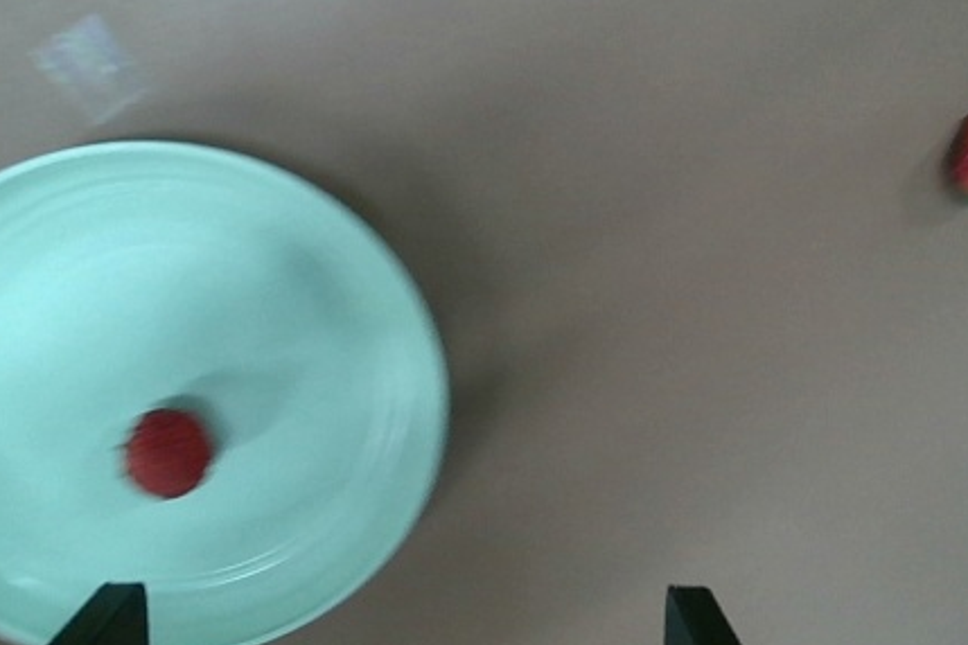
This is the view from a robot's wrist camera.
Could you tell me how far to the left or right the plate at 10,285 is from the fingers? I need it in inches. 5.8 in to the left
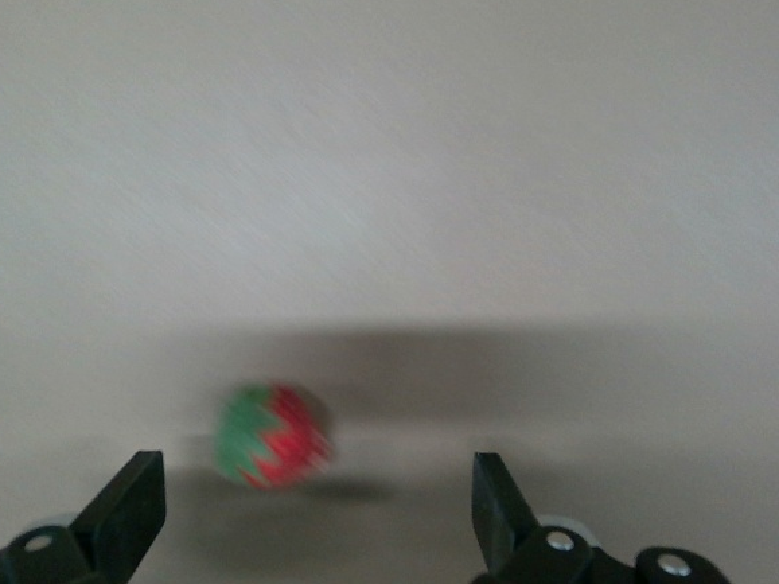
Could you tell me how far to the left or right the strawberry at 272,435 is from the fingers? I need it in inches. 0.6 in to the left
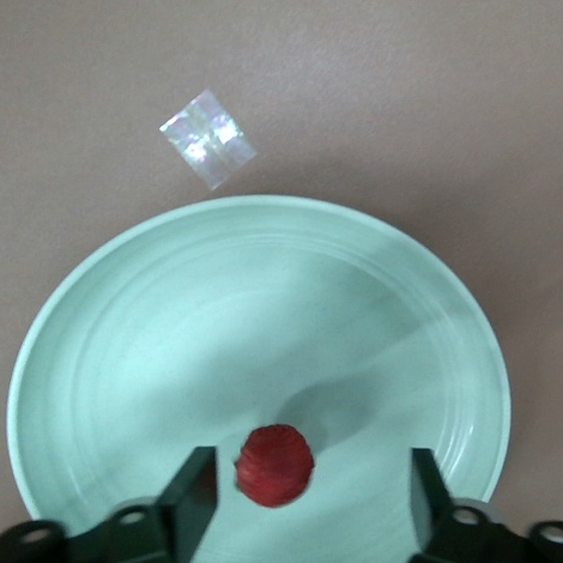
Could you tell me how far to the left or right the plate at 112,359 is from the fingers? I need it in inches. 3.4 in to the left
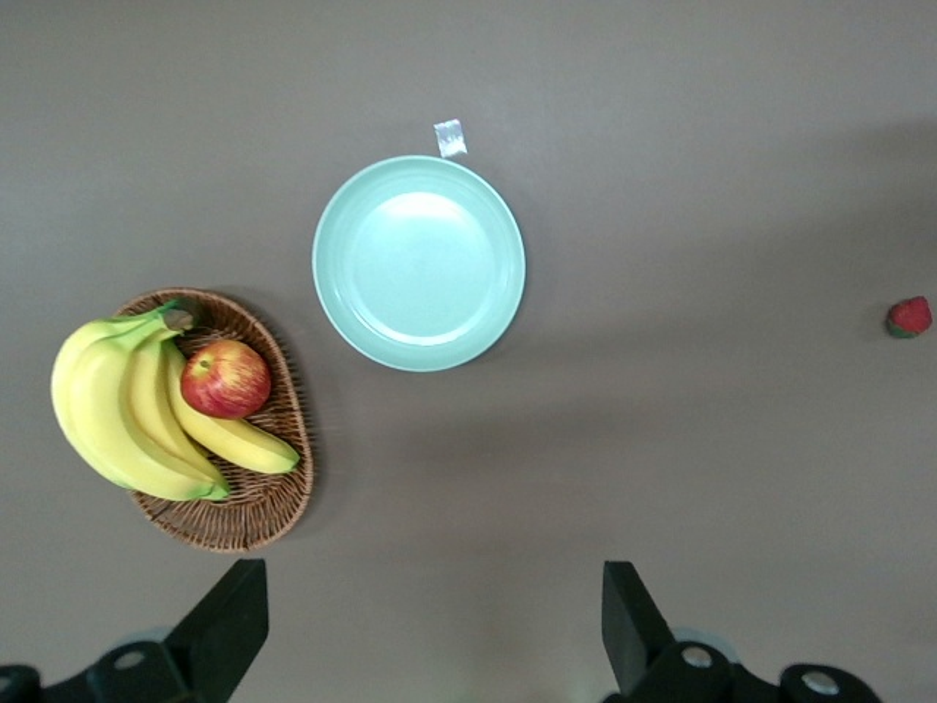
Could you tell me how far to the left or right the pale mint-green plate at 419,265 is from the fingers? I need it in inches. 1.6 in to the left
